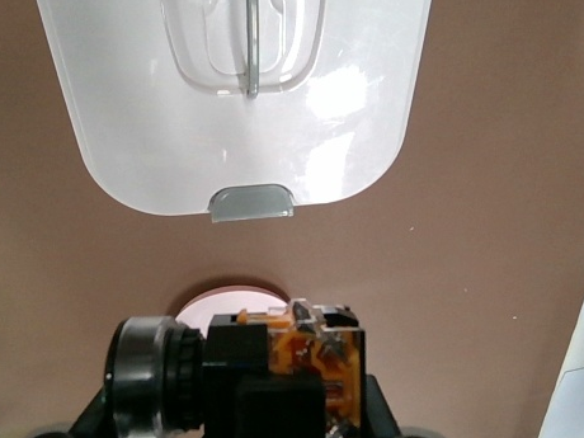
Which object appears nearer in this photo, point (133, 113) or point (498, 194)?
point (133, 113)

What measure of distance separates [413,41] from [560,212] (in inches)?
17.58

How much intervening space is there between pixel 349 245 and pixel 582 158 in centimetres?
30.1

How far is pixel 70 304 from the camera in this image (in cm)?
61.5

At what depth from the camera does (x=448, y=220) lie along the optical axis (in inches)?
24.94

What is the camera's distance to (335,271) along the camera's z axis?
65.5 centimetres

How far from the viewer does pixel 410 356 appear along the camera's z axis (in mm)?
800

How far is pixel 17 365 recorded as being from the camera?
0.666 m

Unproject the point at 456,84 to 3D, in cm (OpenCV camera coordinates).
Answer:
(17.0, -14.0, 51.7)

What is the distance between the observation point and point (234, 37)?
303 mm

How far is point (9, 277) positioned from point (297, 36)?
1.538 feet

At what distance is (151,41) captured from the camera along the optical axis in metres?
0.295

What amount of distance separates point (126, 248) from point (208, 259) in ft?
0.327

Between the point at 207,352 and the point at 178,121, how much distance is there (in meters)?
0.226

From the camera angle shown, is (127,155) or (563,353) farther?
(563,353)

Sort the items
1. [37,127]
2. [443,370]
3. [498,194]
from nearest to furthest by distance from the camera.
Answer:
[37,127] → [498,194] → [443,370]

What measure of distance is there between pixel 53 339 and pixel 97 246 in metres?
0.179

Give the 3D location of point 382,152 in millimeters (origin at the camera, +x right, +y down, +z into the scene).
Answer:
(68, -50, 373)

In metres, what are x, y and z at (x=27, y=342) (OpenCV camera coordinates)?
(-0.355, 0.165, 0.642)

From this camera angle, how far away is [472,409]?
939 mm

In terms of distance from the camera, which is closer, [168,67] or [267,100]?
[168,67]

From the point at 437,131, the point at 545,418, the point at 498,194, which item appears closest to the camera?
the point at 437,131

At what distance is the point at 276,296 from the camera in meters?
0.656
